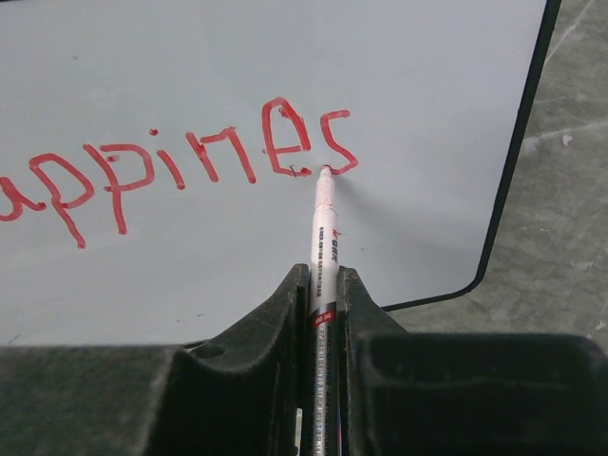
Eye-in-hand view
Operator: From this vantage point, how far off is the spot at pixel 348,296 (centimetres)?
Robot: 11.4cm, roughly.
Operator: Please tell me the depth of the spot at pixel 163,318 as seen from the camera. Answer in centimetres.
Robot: That's 25.5cm.
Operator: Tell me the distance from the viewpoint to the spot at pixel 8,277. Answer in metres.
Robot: It's roughly 0.220m from the lens.
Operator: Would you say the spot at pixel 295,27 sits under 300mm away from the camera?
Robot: Yes
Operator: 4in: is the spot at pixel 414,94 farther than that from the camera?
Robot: Yes
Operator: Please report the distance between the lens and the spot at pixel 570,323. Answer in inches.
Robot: About 11.2in from the camera.
